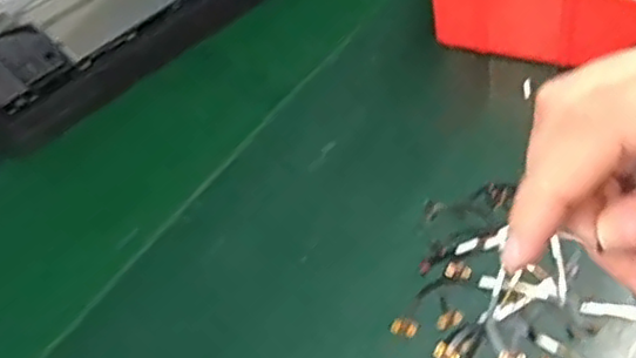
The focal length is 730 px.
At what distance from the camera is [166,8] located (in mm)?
461

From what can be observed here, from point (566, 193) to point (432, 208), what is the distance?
19.7 centimetres

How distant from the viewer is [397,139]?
1.431ft

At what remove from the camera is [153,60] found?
0.446m

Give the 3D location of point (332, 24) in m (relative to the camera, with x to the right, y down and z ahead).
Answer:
(0.010, -0.090, 0.431)

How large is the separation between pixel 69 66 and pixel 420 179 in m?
0.204

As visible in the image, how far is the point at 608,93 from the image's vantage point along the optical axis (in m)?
0.169

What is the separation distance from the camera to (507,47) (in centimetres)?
39.9

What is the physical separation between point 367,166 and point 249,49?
0.095 metres

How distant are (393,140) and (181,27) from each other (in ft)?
0.457

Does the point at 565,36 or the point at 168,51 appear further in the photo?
the point at 168,51

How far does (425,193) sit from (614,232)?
0.257 m

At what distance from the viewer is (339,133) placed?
43.2cm

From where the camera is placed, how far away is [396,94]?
43.4 centimetres

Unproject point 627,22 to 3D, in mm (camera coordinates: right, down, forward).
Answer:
(155, -78, 343)

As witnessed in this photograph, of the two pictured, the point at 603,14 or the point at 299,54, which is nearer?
the point at 603,14

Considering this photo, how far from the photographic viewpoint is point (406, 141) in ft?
1.431

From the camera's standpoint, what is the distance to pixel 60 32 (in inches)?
18.18

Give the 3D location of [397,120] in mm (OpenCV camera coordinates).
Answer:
(48, -35, 435)

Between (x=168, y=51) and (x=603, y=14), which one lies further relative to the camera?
(x=168, y=51)
